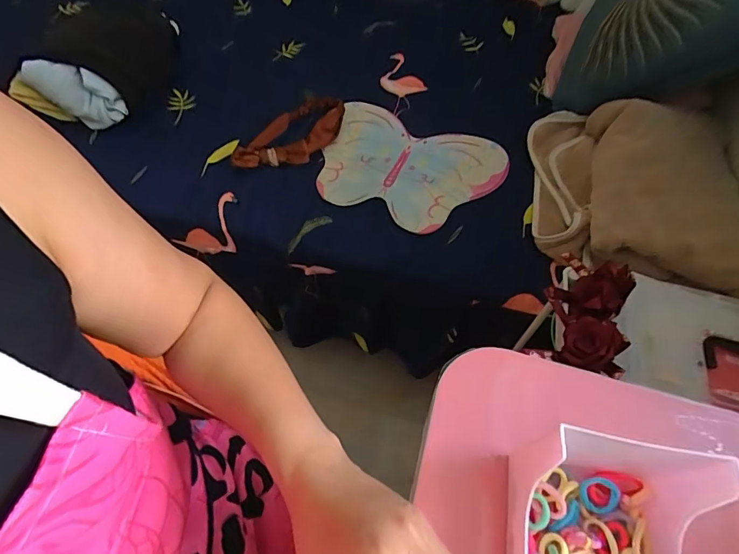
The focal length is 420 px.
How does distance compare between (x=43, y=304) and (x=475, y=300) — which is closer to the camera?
(x=43, y=304)

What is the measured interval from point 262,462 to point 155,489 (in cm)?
17.0

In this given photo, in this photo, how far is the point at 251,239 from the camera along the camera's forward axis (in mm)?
787

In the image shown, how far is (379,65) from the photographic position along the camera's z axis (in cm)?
130.5

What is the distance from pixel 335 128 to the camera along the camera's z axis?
87.4 cm

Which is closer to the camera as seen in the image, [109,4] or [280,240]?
[280,240]

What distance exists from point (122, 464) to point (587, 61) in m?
0.936

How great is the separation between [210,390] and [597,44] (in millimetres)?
861

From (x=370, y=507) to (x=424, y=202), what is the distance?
1.895ft

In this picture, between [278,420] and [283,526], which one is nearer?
[278,420]

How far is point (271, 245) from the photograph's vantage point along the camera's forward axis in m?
0.781

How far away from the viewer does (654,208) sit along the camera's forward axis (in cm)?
62.3

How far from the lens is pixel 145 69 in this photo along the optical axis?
4.424ft

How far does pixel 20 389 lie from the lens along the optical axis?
0.160 m

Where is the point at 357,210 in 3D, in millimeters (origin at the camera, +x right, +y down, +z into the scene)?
(-21, -119, 762)

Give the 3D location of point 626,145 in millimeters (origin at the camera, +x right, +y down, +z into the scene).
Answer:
(397, -203, 651)

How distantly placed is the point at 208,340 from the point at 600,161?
655 millimetres

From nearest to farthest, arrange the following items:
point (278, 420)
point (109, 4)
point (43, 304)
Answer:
point (43, 304)
point (278, 420)
point (109, 4)

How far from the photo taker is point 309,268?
2.554 feet

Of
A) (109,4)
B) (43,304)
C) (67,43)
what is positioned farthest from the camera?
(109,4)

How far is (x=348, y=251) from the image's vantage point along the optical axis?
747 mm

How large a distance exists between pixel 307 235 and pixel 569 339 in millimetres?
464

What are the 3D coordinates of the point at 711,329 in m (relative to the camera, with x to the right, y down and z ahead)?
(0.394, 0.060, 0.486)
